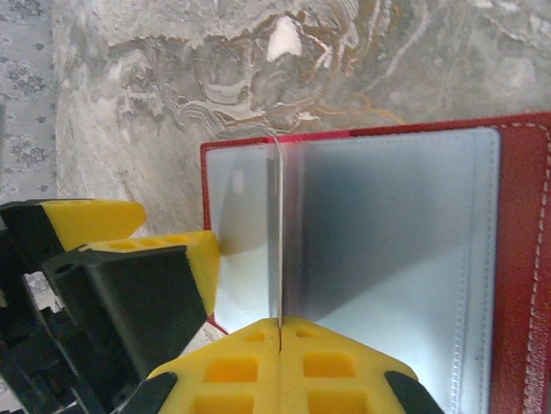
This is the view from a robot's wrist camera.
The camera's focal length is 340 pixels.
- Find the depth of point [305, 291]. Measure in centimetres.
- Approximately 13.0 centimetres
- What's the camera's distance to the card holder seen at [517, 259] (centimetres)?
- Approximately 7.8 centimetres
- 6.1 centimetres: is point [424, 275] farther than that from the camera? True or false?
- True
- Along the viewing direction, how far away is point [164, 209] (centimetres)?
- Approximately 24.3 centimetres
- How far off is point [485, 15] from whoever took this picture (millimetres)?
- Approximately 88 millimetres
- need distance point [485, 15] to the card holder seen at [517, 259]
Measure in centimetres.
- Approximately 6.4 centimetres
